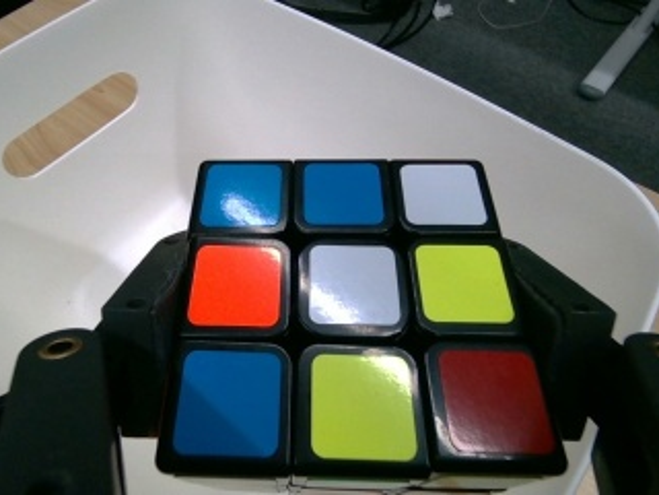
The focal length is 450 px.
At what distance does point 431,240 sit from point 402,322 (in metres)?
0.018

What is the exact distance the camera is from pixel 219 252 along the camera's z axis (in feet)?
0.270

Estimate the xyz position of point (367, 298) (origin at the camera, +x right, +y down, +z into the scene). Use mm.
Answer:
(6, 9, 78)

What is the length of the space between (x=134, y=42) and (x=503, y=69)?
1402mm

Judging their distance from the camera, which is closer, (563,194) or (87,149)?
(563,194)

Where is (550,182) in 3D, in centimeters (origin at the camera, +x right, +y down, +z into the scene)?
(8.5, -2.5, 17.7)

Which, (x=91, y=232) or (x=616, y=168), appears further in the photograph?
(x=616, y=168)

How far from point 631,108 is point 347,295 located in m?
1.571

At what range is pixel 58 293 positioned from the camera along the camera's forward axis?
0.876 ft

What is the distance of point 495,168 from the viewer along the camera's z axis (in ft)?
0.624

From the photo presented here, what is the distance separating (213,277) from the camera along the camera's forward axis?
0.260ft

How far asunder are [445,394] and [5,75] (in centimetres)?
22.7

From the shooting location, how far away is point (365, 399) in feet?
0.221

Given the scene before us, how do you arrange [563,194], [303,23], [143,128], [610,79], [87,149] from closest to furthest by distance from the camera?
[563,194] → [303,23] → [87,149] → [143,128] → [610,79]

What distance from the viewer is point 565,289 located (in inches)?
3.04

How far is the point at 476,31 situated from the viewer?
58.80 inches

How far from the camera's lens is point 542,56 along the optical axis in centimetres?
144.0

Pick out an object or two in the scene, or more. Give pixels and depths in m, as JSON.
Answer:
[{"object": "cube", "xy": [363, 318], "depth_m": 0.076}]
